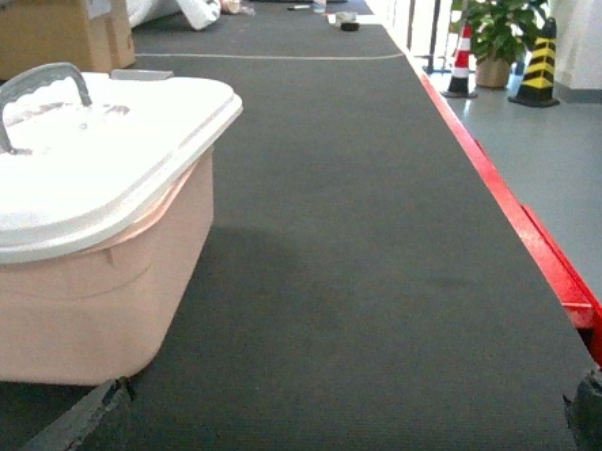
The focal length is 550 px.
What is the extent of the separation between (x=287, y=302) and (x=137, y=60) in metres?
1.275

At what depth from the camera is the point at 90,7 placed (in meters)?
1.286

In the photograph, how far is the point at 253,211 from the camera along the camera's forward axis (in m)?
0.697

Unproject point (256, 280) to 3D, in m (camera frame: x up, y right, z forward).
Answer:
(-0.056, -0.045, 0.546)

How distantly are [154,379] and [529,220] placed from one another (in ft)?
1.593

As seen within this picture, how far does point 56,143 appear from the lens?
1.340 ft

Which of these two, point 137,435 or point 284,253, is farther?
point 284,253

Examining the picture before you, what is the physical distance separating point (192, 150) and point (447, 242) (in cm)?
33.1

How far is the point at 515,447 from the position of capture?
1.232 feet

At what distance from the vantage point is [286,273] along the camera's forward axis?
0.560 meters

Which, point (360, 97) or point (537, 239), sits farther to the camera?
point (360, 97)

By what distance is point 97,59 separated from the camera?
132.1 centimetres

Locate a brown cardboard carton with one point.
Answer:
(31, 15)

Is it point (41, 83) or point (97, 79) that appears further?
point (97, 79)

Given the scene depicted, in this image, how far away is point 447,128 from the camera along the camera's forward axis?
39.96 inches

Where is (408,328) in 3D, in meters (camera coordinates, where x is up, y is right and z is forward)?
(-0.092, 0.095, 0.480)

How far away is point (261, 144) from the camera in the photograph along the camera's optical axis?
93.1cm

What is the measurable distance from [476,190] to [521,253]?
17.8cm
